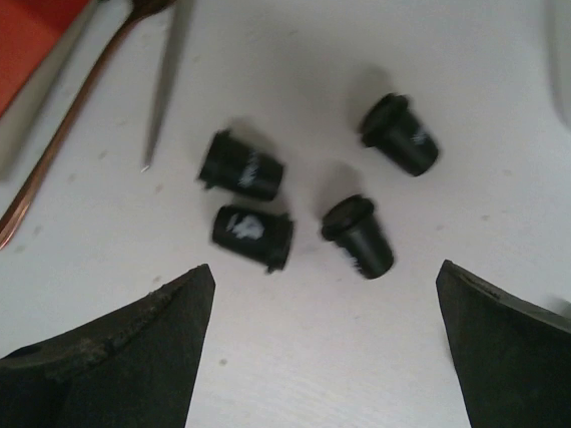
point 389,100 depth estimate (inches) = 8.6
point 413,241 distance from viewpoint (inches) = 9.7
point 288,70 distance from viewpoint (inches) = 9.2
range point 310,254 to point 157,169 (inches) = 4.1
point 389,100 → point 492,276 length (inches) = 5.3
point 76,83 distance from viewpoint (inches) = 9.0
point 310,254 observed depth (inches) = 9.6
